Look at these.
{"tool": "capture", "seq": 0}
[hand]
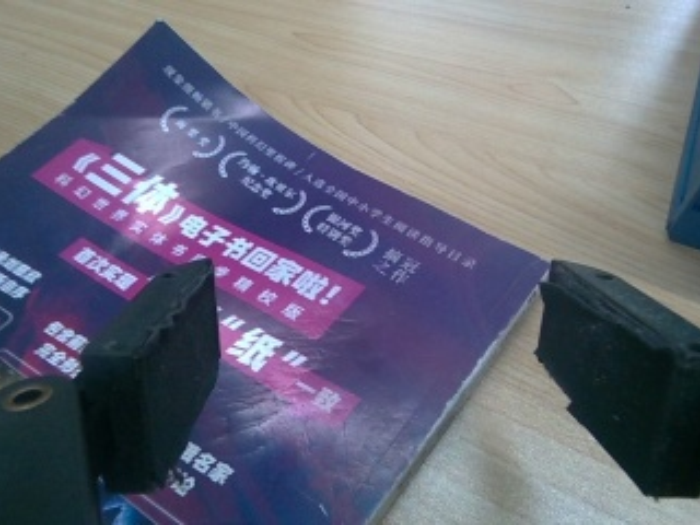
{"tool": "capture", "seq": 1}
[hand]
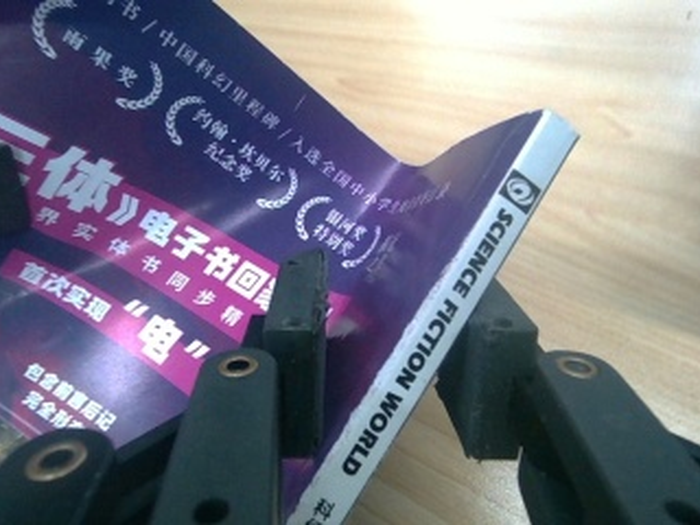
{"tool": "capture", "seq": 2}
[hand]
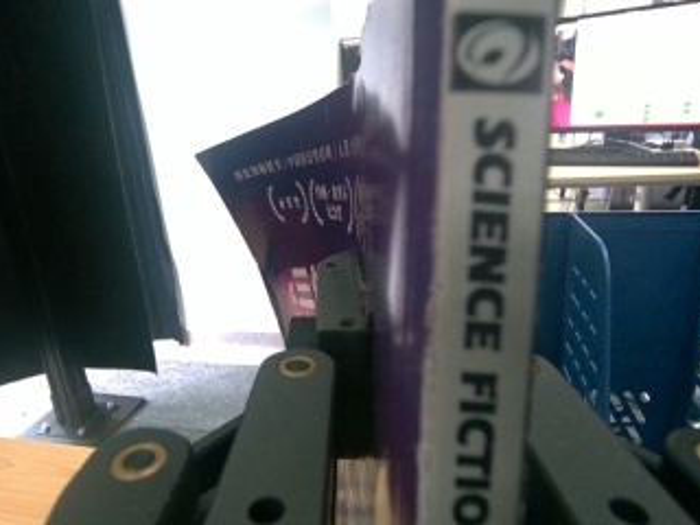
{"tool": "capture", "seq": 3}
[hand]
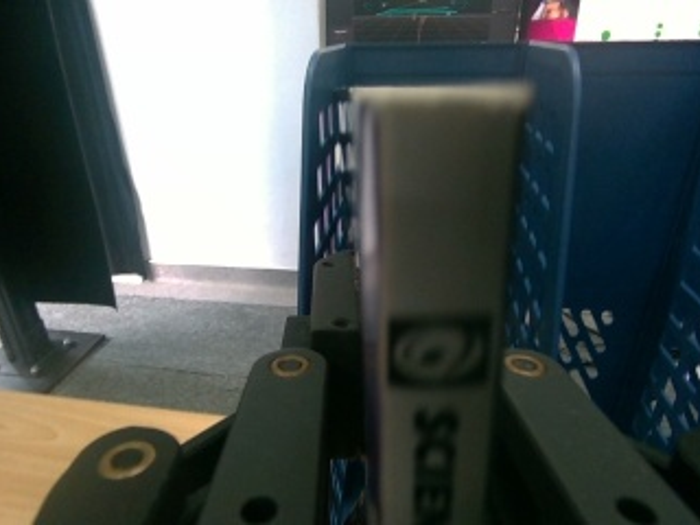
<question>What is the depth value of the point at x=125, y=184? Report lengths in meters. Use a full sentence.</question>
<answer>From the viewpoint of this photo, the point at x=125, y=184 is 1.737 m away.</answer>
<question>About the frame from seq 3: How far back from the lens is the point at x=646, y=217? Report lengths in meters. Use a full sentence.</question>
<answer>The scene depth at the point at x=646, y=217 is 0.234 m.</answer>
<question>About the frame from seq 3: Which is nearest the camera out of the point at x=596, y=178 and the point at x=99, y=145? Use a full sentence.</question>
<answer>Checking the point at x=596, y=178 against the point at x=99, y=145, the one with less depth is the point at x=596, y=178.</answer>
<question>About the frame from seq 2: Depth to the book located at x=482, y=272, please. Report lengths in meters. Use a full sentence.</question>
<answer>The book located at x=482, y=272 has a depth from the camera of 0.042 m.</answer>
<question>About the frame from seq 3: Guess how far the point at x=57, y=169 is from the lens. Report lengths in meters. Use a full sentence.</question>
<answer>Looking through the camera, the point at x=57, y=169 is about 1.221 m away.</answer>
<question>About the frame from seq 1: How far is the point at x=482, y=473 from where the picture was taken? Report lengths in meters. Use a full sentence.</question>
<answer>The camera is separated from the point at x=482, y=473 by 0.137 m.</answer>
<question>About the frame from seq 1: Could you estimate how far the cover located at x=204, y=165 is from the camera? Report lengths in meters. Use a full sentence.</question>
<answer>Relative to the camera, the cover located at x=204, y=165 sits at a depth of 0.144 m.</answer>
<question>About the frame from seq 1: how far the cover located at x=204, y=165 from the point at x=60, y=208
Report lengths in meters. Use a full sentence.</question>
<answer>Measured point to point, the cover located at x=204, y=165 and the point at x=60, y=208 are 0.041 m apart.</answer>
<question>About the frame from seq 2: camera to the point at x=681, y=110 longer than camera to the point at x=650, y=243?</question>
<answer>Yes</answer>
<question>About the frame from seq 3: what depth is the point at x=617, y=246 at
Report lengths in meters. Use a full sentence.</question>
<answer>The point at x=617, y=246 has a depth from the camera of 0.243 m.</answer>
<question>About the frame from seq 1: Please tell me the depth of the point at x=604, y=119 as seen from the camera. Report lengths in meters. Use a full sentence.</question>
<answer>The z-distance from the camera to the point at x=604, y=119 is 0.215 m.</answer>
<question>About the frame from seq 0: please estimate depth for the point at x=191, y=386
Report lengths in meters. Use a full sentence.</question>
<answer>From the lens, the point at x=191, y=386 is about 0.072 m away.</answer>
